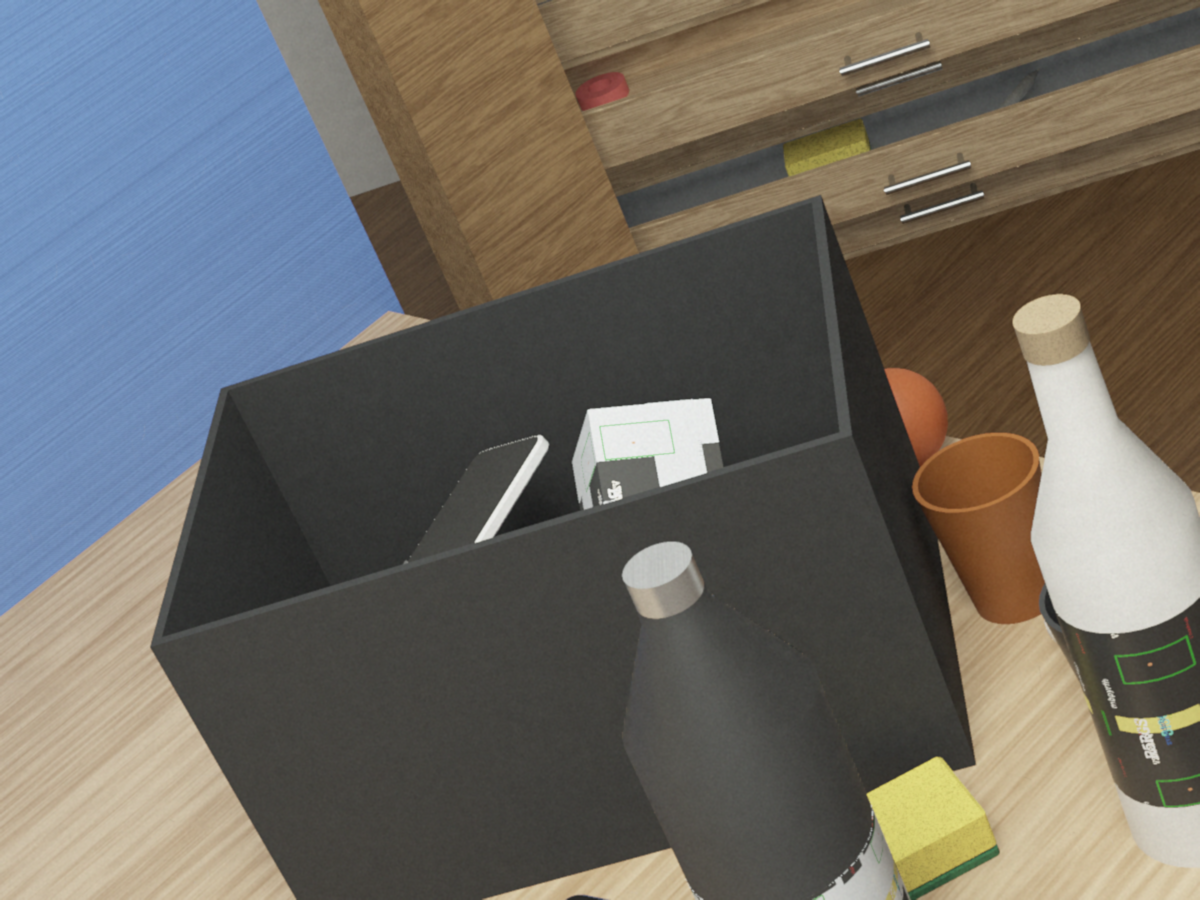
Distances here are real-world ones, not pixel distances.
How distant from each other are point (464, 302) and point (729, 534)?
167.2cm

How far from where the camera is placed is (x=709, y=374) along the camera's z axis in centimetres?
152.2

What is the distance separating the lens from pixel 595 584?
1.294 m

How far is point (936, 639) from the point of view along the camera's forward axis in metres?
1.346

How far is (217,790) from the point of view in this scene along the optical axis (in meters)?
1.590

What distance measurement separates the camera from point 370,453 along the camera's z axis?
1556 mm

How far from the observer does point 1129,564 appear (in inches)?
44.81

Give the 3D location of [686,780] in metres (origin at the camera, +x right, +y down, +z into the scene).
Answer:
(0.036, 0.136, 1.052)

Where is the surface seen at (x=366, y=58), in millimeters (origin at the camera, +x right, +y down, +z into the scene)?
(-251, -421, 2740)

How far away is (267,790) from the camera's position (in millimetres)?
1370

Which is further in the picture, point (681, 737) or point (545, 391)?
point (545, 391)

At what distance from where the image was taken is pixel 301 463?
1560mm

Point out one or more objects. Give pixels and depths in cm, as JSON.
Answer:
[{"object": "bottle", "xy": [1120, 582], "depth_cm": 114.3}]

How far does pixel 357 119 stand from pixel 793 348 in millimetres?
2487

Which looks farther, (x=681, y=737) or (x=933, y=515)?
(x=933, y=515)

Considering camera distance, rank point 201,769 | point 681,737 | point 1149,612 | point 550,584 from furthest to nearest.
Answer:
point 201,769
point 550,584
point 1149,612
point 681,737

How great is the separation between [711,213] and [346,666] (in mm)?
1834

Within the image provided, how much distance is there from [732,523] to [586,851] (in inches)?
9.00
